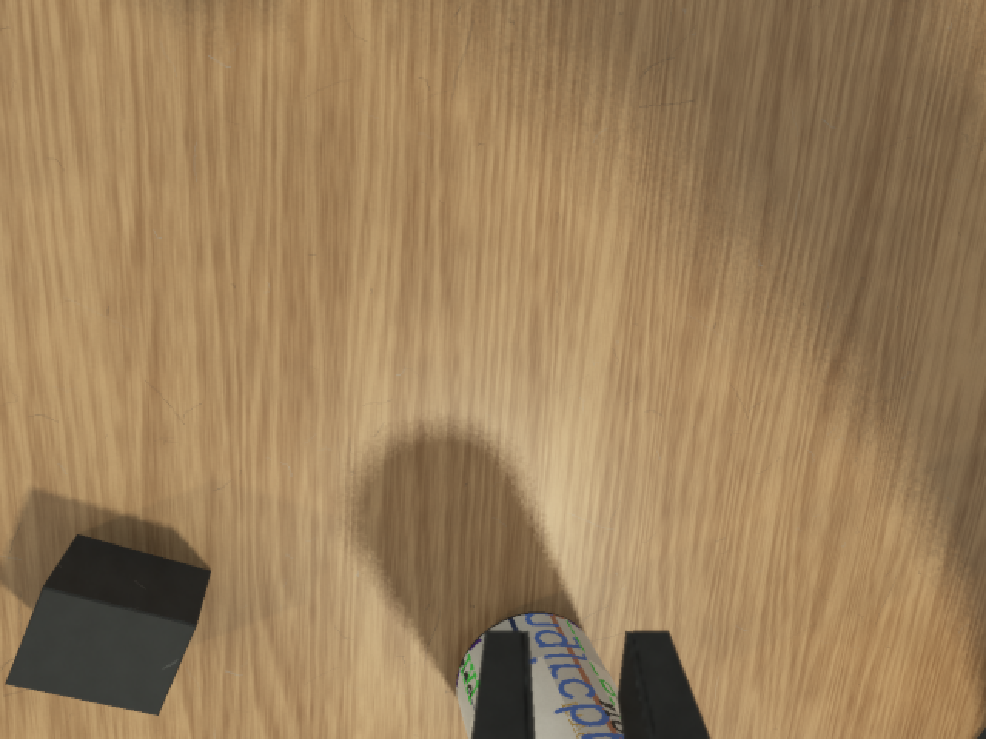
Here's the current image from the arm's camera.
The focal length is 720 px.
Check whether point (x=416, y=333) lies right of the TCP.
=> No
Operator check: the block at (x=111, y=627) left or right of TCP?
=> left
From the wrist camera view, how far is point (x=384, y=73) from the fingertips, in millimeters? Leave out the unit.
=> 176
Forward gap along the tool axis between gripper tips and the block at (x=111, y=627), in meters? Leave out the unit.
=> 0.082
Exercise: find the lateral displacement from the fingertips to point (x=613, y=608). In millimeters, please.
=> right 36
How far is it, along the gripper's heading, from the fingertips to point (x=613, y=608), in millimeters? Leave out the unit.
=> 138
